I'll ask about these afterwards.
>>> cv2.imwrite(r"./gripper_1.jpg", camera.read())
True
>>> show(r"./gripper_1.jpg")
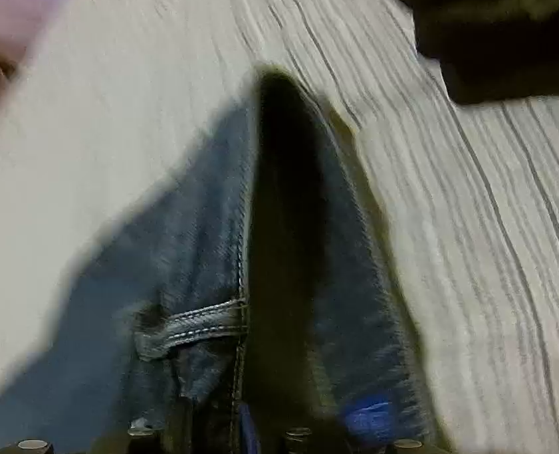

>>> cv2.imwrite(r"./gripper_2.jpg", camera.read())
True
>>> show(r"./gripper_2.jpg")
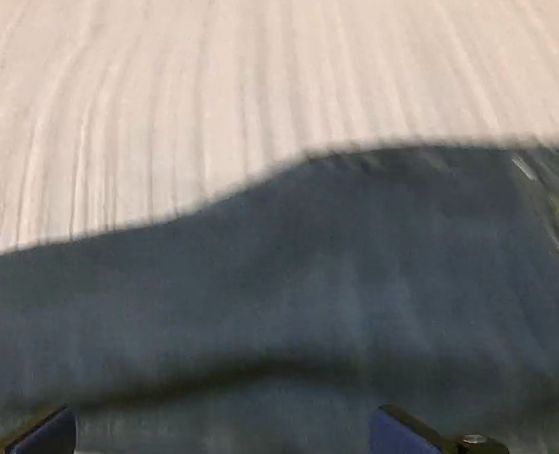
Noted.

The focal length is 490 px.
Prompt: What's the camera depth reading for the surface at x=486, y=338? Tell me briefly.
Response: The surface at x=486, y=338 sits 236 millimetres from the camera.

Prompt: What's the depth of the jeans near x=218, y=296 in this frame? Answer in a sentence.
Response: From where the picture was taken, the jeans near x=218, y=296 are about 277 millimetres away.

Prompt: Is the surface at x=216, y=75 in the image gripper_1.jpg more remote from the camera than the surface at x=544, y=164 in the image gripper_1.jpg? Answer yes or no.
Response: Yes

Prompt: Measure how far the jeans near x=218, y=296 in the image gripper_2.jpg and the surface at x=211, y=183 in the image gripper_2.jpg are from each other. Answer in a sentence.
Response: The direct distance between the jeans near x=218, y=296 in the image gripper_2.jpg and the surface at x=211, y=183 in the image gripper_2.jpg works out to 86 millimetres.

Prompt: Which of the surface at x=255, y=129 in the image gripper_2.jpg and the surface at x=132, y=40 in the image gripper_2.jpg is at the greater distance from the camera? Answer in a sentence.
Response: Looking at the surface at x=255, y=129 in the image gripper_2.jpg and the surface at x=132, y=40 in the image gripper_2.jpg, the one further back is the surface at x=132, y=40 in the image gripper_2.jpg.

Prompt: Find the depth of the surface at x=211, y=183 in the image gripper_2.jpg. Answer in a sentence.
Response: Measured from the camera, the surface at x=211, y=183 in the image gripper_2.jpg is 330 millimetres away.

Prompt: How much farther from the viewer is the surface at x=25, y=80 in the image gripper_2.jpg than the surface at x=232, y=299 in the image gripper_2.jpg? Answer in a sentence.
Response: From the camera, the surface at x=25, y=80 in the image gripper_2.jpg is more distant than the surface at x=232, y=299 in the image gripper_2.jpg by 180 millimetres.

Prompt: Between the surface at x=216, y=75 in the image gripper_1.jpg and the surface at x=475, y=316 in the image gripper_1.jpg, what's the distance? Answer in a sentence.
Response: Between the surface at x=216, y=75 in the image gripper_1.jpg and the surface at x=475, y=316 in the image gripper_1.jpg, the distance is 188 millimetres.

